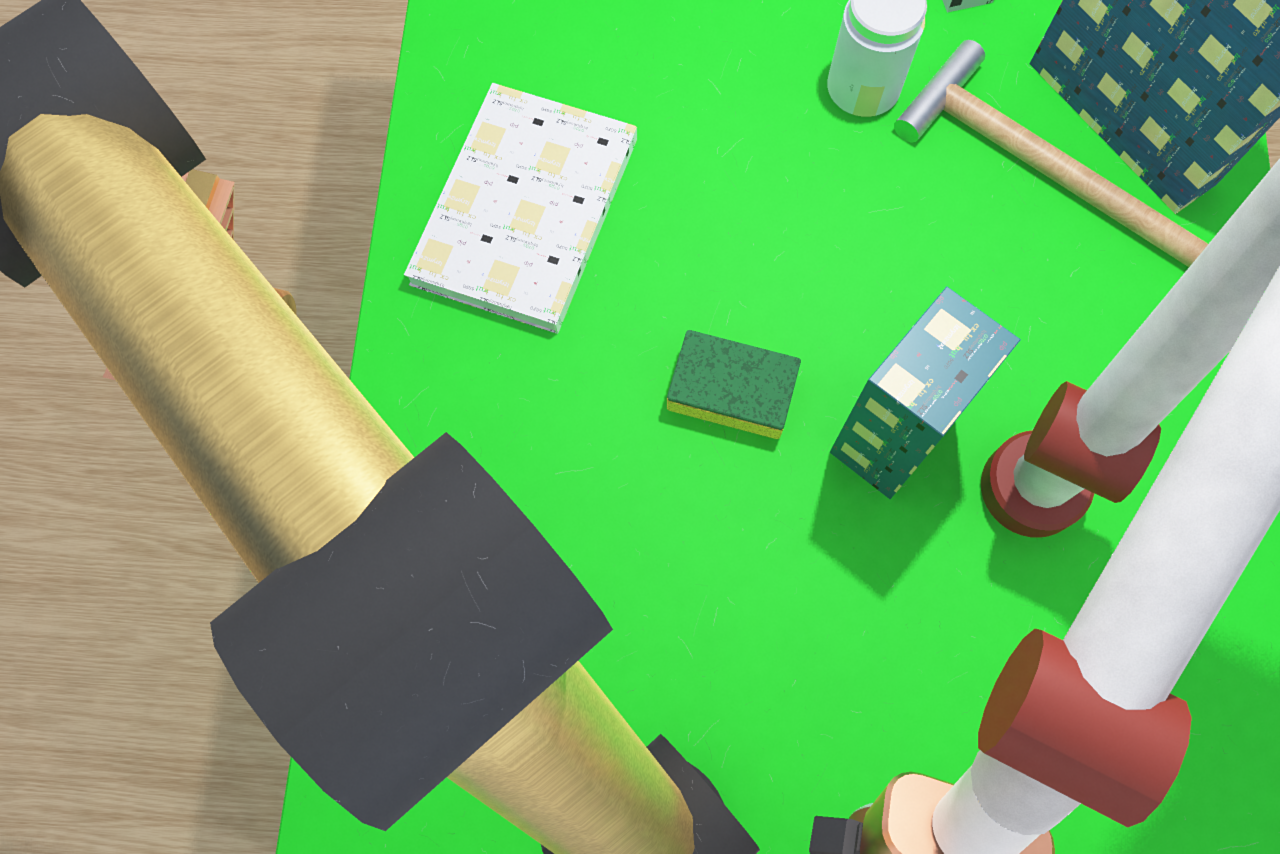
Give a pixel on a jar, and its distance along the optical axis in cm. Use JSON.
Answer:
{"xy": [874, 54], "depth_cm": 93.7}

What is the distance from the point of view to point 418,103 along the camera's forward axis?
1039 mm

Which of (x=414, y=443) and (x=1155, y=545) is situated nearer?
(x=1155, y=545)

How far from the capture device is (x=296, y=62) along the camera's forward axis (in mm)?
1907

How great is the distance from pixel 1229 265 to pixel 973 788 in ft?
1.044

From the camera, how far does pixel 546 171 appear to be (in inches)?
38.99

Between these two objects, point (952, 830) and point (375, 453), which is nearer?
point (375, 453)

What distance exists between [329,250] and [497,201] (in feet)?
2.959

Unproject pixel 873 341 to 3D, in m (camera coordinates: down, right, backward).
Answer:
(-0.075, 0.204, -0.960)

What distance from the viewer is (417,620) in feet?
1.080

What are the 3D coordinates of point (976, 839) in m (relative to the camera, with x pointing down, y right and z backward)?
(0.212, 0.173, -0.566)

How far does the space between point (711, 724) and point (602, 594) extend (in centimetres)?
13.4

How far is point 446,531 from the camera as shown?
0.337 meters

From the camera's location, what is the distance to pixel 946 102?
101.1 cm

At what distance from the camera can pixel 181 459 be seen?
38.8 cm

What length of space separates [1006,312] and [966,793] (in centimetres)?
51.8

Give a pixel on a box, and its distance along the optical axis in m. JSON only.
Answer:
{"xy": [921, 391], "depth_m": 0.757}

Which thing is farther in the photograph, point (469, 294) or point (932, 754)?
point (469, 294)

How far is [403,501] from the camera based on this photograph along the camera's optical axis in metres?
0.348
